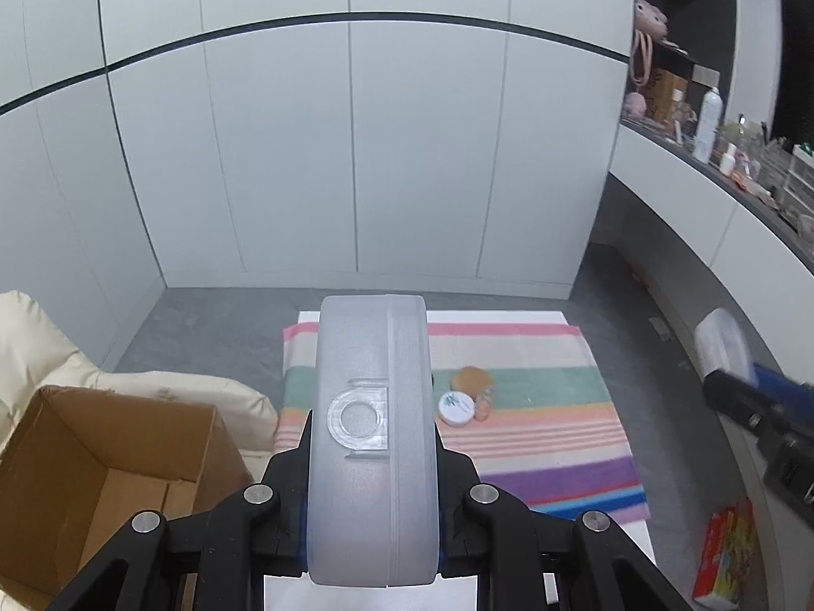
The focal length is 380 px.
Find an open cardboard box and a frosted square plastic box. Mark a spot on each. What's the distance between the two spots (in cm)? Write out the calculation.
Open cardboard box: at (94, 478), depth ~ 46.2 cm
Frosted square plastic box: at (373, 435), depth ~ 8.1 cm
Difference across the image ~ 49.7 cm
Depth difference = 46.2 - 8.1 = 38.1 cm
Distance = sqrt(difference across the image**2 + depth difference**2) = sqrt(49.7**2 + 38.1**2) = 62.6 cm
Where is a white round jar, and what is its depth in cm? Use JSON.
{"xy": [455, 409], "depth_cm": 54.4}
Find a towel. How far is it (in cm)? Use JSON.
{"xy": [541, 404], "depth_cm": 55.9}
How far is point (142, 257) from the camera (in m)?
1.361
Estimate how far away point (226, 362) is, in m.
1.240
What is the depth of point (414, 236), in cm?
133.4
